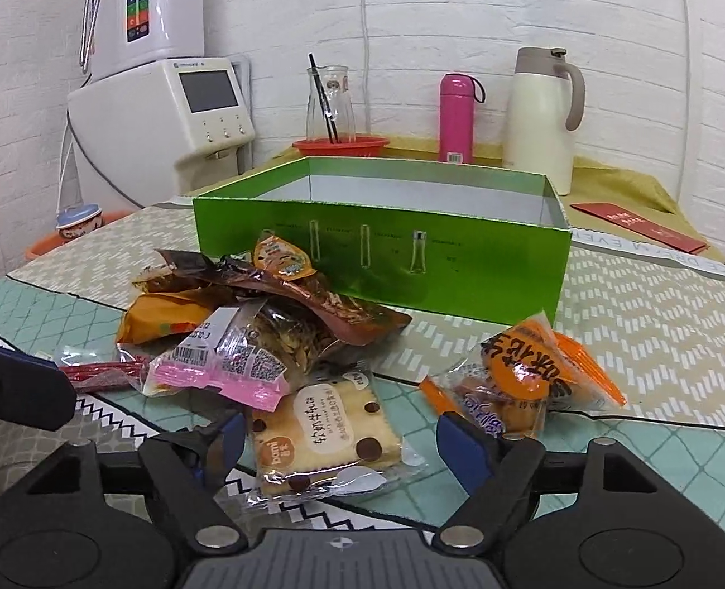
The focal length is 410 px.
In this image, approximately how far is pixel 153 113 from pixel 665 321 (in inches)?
35.51

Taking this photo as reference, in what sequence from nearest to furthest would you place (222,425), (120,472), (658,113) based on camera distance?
(120,472), (222,425), (658,113)

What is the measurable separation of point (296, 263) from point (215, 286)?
0.169ft

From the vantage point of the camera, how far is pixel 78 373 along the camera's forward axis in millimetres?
198

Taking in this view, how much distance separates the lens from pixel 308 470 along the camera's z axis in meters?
0.14

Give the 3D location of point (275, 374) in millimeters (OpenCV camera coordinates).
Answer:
(-37, 34, 175)

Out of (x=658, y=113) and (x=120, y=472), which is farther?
(x=658, y=113)

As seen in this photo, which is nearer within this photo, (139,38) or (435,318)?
(435,318)

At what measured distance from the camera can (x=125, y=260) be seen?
0.39 meters

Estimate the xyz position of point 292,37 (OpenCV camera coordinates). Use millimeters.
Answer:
(-149, -581, 801)

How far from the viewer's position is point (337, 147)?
0.69 m

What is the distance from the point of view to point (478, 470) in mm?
97

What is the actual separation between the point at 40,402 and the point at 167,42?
2.889ft

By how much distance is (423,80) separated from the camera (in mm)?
756

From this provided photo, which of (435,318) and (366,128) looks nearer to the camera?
(435,318)

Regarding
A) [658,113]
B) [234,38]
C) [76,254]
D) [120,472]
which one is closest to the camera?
[120,472]

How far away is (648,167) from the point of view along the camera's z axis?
2.141 ft

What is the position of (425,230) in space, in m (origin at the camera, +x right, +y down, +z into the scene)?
(0.039, -0.039, 0.253)

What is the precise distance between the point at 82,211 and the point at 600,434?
3.035 feet

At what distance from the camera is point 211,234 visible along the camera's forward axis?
0.32m

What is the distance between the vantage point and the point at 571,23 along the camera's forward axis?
59.5cm

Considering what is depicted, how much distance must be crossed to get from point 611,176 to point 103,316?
81.9 centimetres

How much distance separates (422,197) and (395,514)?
1.212 ft
